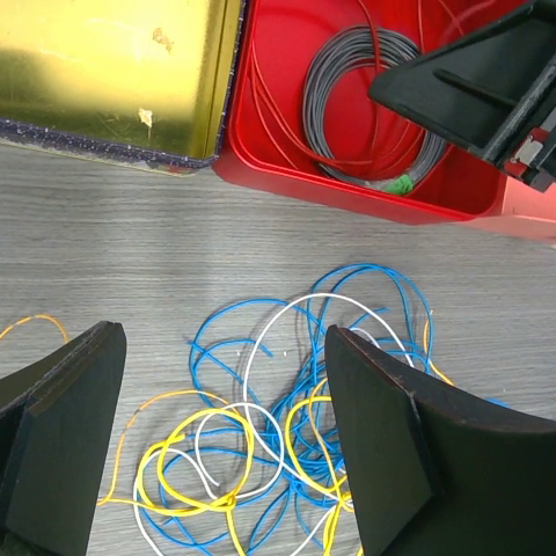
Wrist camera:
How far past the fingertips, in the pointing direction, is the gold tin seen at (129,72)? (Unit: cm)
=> 19 cm
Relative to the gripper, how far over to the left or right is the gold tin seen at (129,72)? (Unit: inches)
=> 2 in left
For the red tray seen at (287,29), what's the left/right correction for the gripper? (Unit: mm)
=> 42 mm right
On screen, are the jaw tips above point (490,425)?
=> yes
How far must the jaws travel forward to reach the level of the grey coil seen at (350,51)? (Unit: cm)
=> 24 cm
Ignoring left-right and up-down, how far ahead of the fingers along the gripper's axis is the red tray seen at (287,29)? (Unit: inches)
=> 10 in
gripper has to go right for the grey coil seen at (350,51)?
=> yes
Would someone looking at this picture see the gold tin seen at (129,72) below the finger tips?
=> no
